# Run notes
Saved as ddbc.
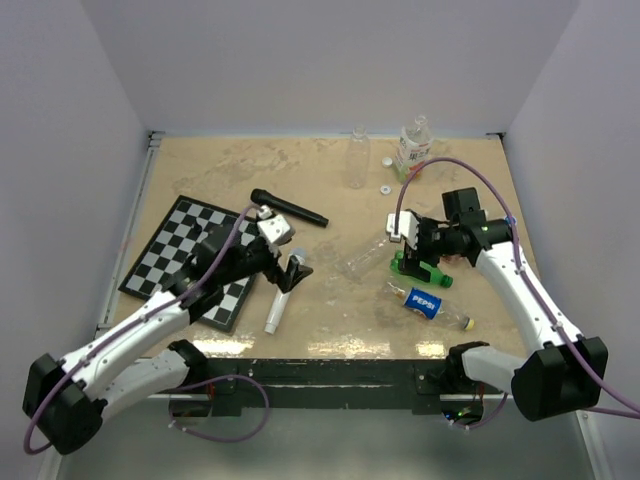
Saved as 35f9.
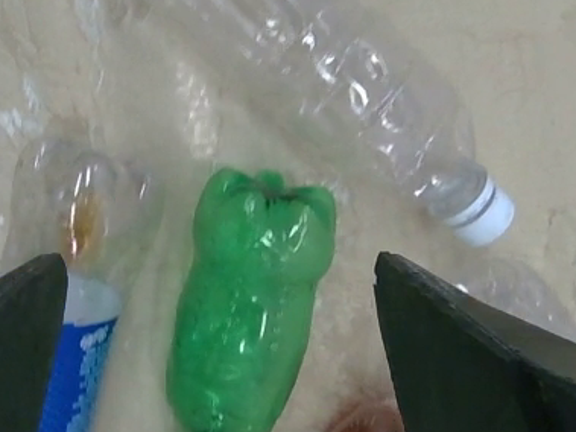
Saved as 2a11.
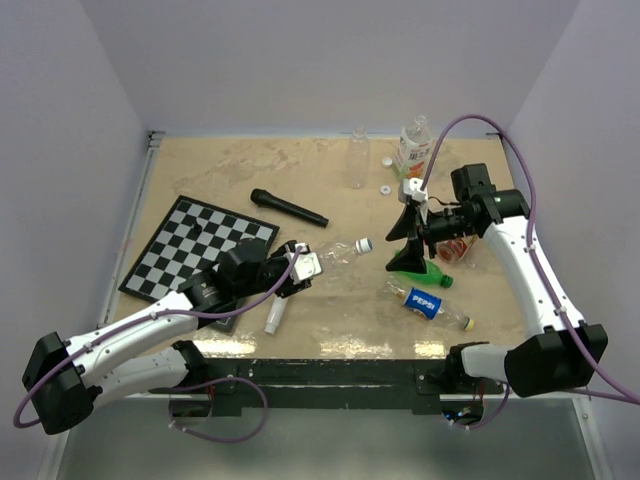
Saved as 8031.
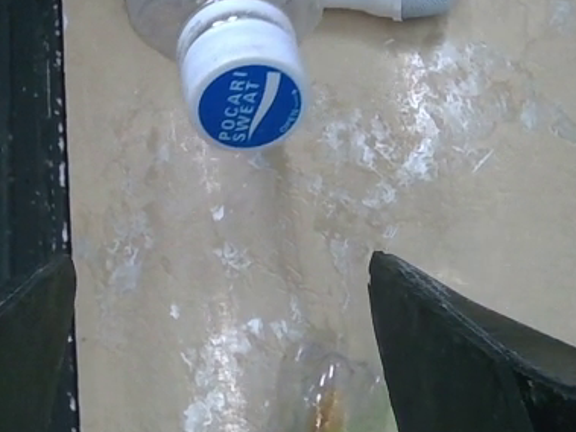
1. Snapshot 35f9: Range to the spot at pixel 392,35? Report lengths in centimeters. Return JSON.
{"result_cm": 30.2}
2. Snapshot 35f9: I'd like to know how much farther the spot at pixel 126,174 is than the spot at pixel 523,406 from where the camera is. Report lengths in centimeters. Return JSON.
{"result_cm": 14.8}
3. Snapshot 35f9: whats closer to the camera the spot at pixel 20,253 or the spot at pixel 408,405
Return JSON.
{"result": "spot at pixel 408,405"}
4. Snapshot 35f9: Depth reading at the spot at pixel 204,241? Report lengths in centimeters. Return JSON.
{"result_cm": 24.6}
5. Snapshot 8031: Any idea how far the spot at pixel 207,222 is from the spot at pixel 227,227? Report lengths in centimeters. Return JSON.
{"result_cm": 1.4}
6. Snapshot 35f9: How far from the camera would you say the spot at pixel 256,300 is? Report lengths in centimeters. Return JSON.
{"result_cm": 24.3}
